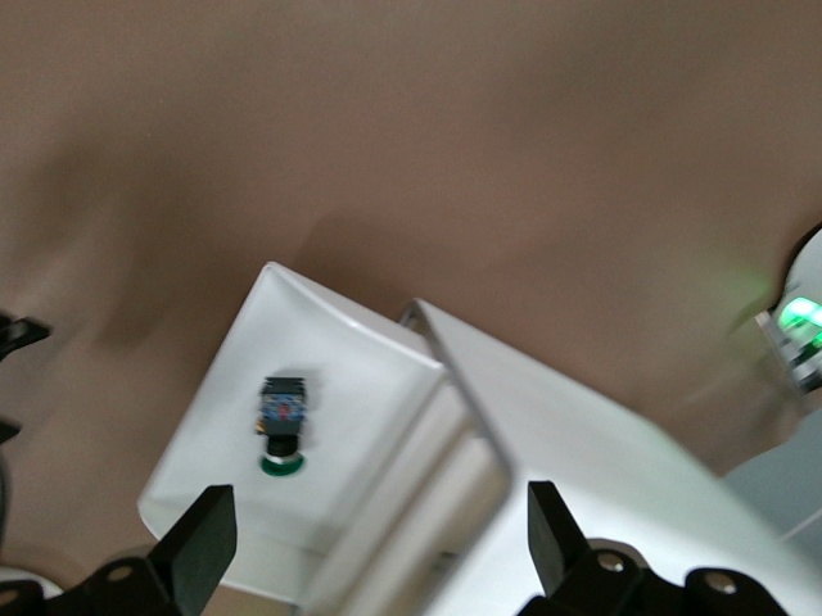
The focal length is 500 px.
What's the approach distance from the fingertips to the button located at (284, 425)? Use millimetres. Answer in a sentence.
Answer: The fingertips would come level with the button located at (284, 425) after a forward move of 276mm.
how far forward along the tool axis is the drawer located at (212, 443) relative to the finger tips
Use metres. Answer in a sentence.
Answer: Counting only the direction the gripper points, the drawer located at (212, 443) is ahead of the jaw tips by 0.30m.
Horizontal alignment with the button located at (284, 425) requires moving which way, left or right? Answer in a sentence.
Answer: The side of the gripper that the button located at (284, 425) is on is the left.
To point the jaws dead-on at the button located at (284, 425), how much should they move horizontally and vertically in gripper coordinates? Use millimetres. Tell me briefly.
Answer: The gripper should go 103mm to the left and 76mm down.
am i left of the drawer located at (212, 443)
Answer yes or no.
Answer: No
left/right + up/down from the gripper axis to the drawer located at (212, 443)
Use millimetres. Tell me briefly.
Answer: You'd move 179mm to the left and 103mm down.
